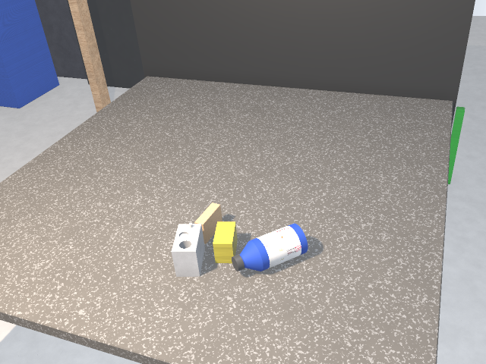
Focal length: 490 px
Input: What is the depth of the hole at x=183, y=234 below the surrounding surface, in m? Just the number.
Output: 0.004
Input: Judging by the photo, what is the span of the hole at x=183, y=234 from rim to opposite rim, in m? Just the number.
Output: 0.019
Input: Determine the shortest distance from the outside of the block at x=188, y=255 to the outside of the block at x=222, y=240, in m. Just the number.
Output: 0.027
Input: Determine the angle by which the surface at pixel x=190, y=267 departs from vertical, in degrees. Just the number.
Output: 0
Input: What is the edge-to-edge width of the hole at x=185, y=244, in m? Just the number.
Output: 0.024
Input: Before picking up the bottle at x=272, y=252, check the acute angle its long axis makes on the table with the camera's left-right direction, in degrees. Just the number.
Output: 27
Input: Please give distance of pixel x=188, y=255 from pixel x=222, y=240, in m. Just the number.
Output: 0.077
